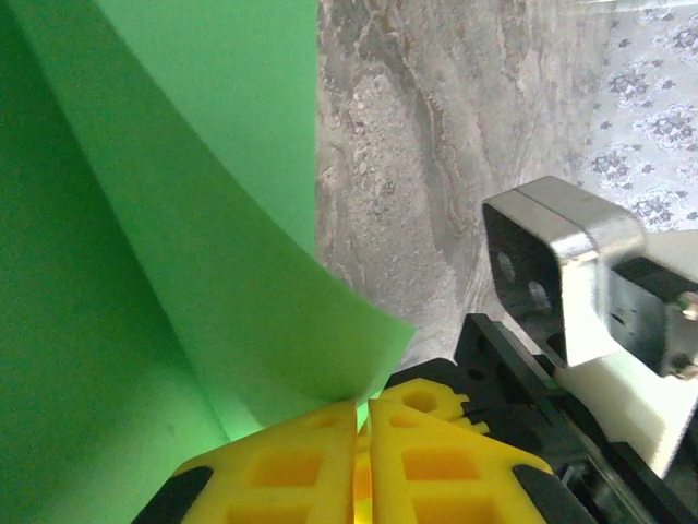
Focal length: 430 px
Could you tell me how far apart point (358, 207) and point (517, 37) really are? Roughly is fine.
~7 inches
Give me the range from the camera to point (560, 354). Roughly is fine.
~5 inches
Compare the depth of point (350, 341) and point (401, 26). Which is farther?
Point (401, 26)
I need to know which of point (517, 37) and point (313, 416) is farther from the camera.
Point (517, 37)
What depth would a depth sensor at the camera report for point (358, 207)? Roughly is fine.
~6 inches
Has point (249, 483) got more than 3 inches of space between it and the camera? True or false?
False
